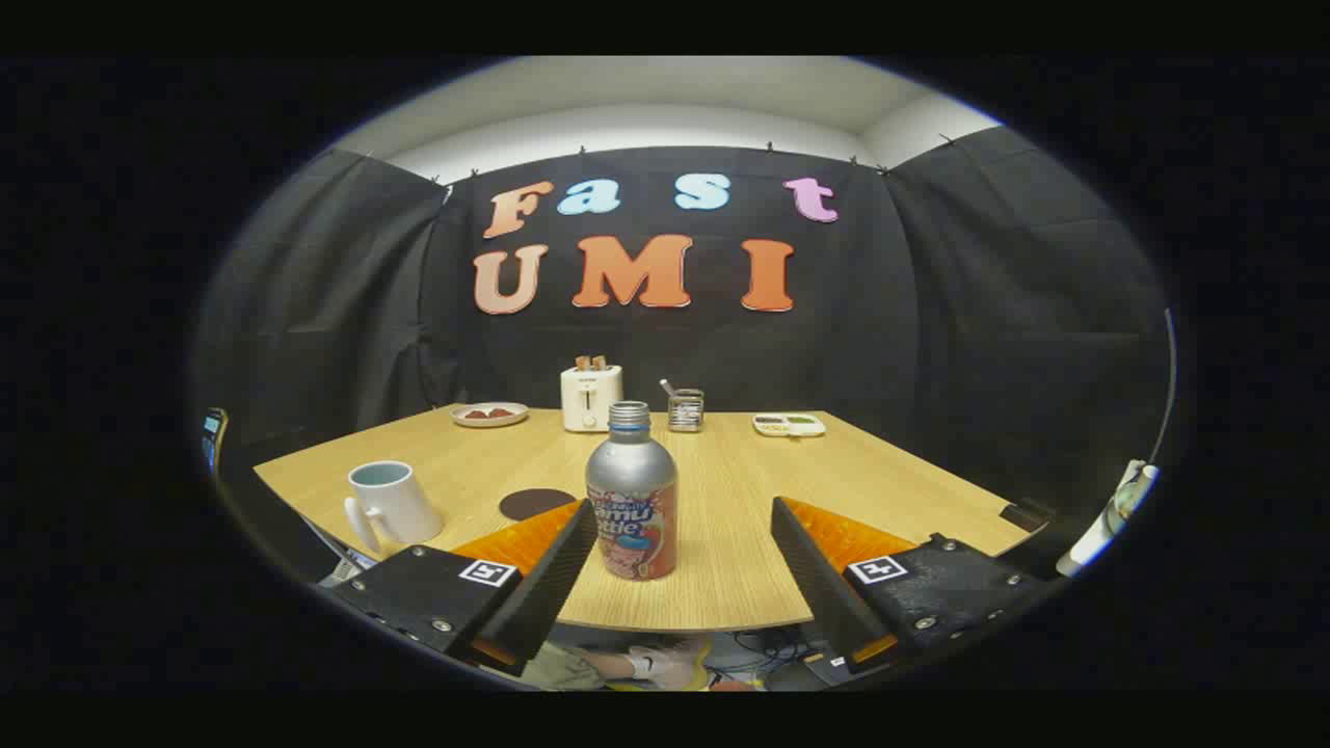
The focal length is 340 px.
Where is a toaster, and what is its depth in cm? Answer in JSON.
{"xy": [588, 388], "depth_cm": 68.3}
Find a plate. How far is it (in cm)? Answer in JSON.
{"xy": [520, 411], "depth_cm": 81.9}
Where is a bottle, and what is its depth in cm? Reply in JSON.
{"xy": [630, 465], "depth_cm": 20.2}
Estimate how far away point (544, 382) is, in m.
0.953
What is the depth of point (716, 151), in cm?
81.4
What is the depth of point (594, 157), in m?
0.826
